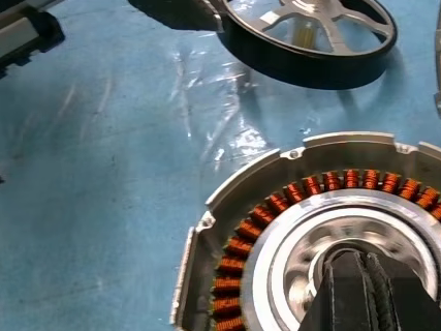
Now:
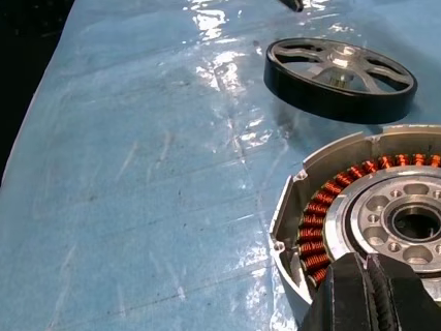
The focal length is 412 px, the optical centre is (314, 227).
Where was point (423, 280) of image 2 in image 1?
hidden
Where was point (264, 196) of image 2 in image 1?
[204, 170]
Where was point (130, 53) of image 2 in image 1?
out of view
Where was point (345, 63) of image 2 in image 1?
[311, 8]
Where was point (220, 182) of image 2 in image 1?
[159, 147]
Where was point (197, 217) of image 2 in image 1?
[128, 191]
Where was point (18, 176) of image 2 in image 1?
out of view
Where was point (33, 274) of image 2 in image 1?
out of view
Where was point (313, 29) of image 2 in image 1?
out of view
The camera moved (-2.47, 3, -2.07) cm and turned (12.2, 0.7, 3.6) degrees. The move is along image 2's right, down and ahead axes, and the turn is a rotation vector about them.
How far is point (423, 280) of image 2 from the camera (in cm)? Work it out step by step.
Same point in image 1: hidden, so can't triangulate
Estimated depth ≈ 11.3 cm
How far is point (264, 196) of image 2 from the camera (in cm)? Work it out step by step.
Same point in image 1: (204, 170)
Lens distortion: small
Corrected for the turn = (204, 170) rotated by (-12.2, -0.7, -3.6) degrees = (199, 265)
Disparity in y = 265 − 196 = 69 px
Pixels from centre = 265 − 227 = 38 px
Depth = (focal length × move down − pixels from centre × move ahead) / disparity = (412 × 3 − 38 × (-2.07)) / 69 = (1236 − (-78.66)) / 69 = 1314.66 / 69 = 19.1 cm
